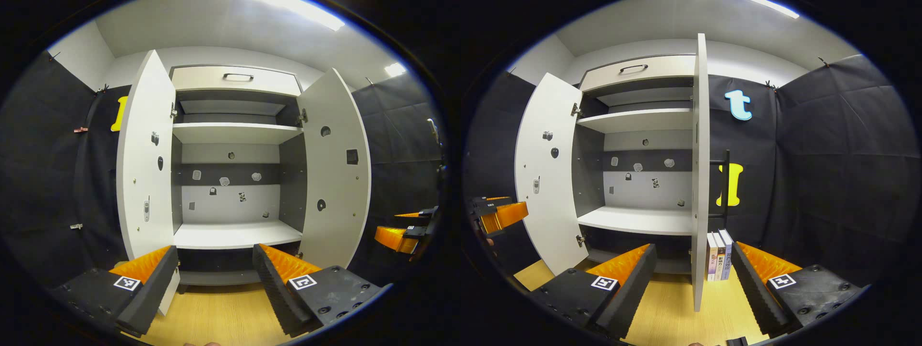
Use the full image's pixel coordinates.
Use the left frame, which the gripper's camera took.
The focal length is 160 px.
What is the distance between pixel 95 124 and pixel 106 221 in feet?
0.772

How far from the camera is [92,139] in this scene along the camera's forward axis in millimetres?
211

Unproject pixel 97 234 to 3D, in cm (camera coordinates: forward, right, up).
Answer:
(20.9, -27.8, -15.0)

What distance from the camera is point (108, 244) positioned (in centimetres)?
21.8

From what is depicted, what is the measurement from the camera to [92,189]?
0.216 m

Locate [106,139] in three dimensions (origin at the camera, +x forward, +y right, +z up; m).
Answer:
(0.229, -0.247, 0.081)

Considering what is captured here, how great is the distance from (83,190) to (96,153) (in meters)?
0.094

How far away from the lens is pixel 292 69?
286mm

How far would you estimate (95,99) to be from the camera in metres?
0.212

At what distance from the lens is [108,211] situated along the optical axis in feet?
0.754

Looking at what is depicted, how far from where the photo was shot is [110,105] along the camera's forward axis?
0.229 meters

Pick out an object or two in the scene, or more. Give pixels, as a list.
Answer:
- white double-door shoe cabinet (233,192)

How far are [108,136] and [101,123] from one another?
0.040 meters

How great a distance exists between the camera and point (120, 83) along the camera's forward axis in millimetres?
253

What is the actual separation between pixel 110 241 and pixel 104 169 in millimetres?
176
